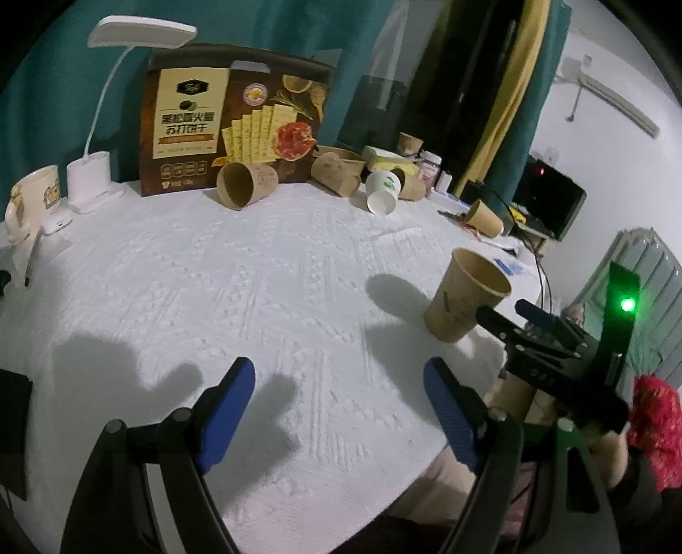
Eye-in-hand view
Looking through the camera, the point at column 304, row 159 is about 0.47 m away.
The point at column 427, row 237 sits 0.46 m from the camera.
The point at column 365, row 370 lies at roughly 0.21 m from the camera.
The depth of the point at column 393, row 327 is 0.26 m.
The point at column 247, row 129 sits 0.36 m from the camera.
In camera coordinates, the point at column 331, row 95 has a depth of 0.48 m.
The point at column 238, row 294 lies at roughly 0.24 m from the camera.
